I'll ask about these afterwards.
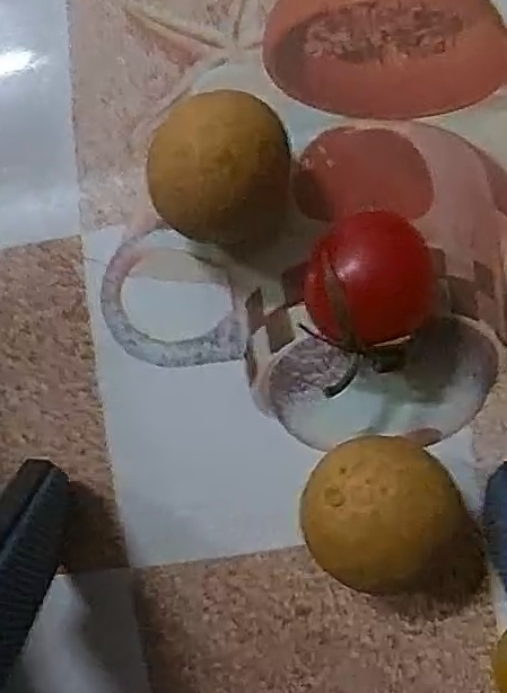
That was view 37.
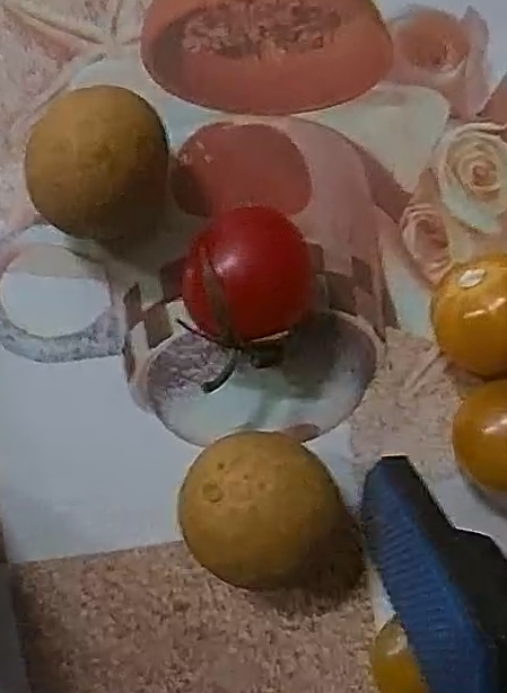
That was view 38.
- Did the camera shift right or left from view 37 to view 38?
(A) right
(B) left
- A
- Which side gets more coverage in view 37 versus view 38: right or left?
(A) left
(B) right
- A
